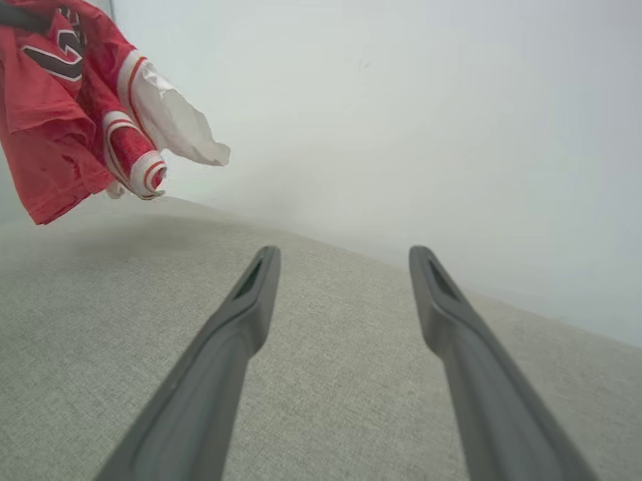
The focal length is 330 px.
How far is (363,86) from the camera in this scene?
0.54 metres

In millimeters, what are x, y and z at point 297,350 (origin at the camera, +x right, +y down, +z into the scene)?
(-20, 94, 281)

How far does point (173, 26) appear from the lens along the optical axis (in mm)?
698

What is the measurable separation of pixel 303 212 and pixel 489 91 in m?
0.40

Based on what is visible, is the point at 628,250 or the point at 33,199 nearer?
the point at 33,199

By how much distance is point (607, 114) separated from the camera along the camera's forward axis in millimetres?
389

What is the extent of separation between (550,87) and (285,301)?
1.459 feet

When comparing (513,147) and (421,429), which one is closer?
(421,429)

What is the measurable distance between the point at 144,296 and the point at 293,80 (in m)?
0.46

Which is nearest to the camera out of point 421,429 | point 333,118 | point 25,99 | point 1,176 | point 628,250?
point 421,429

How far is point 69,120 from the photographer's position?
1.005ft

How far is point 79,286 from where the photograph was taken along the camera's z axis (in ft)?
1.13

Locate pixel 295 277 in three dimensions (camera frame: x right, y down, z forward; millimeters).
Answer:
(-29, 44, 387)

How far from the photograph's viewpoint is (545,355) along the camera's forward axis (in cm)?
29.7

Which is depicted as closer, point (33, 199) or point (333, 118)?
point (33, 199)

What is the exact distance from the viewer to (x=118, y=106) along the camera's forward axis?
1.168 feet

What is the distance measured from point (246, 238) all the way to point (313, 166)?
0.24 m

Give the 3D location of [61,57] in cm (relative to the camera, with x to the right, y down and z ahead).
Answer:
(-24.2, -17.0, 30.2)

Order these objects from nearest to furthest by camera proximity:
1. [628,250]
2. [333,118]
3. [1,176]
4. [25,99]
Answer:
[25,99]
[628,250]
[333,118]
[1,176]

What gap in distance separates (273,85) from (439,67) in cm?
31.1

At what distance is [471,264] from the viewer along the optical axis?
550mm

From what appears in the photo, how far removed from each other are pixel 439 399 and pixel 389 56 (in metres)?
0.49

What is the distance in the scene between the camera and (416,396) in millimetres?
245
